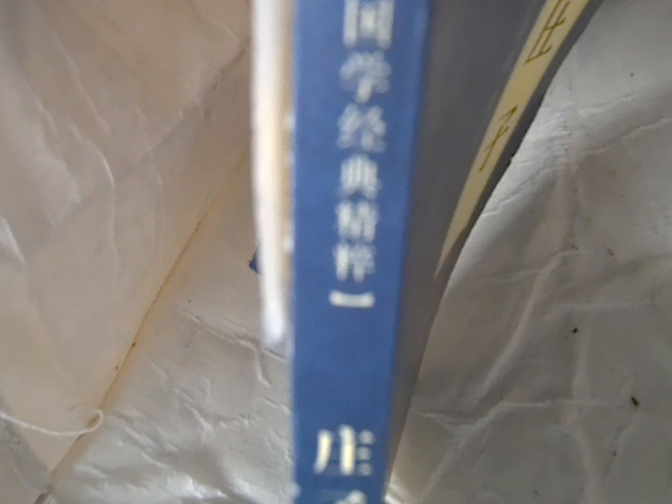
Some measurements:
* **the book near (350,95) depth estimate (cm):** 5.3
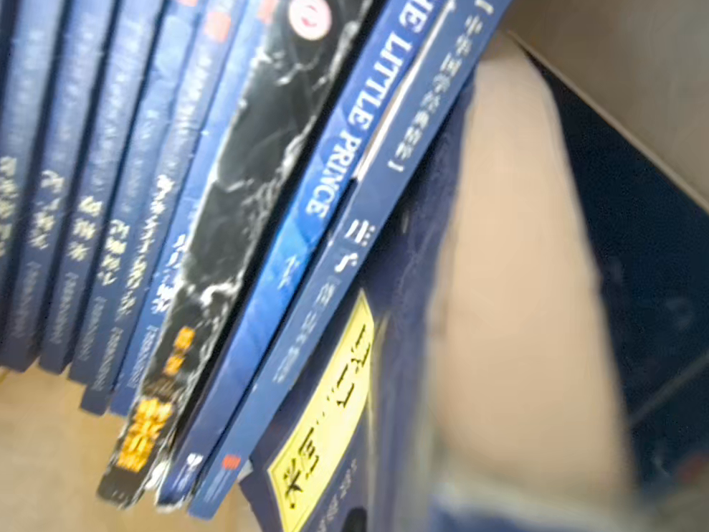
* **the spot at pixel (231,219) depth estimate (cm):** 11.0
